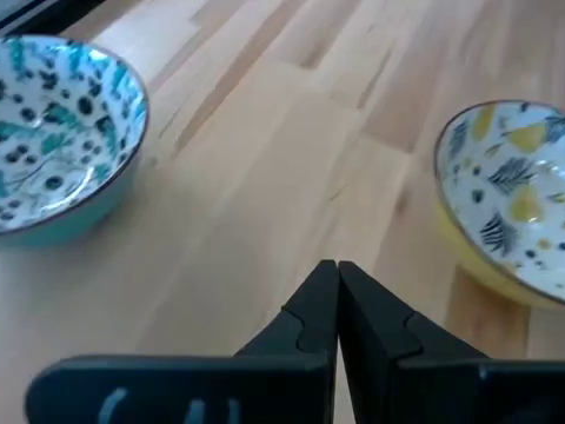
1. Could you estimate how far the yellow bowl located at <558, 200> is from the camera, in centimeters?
21.4
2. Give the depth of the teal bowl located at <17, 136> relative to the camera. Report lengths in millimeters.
222
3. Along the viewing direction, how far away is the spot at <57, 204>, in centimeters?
20.8
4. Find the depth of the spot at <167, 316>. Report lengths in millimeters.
183
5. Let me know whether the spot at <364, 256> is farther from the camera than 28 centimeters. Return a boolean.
false
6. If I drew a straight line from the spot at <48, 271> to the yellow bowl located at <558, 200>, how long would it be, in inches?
11.0
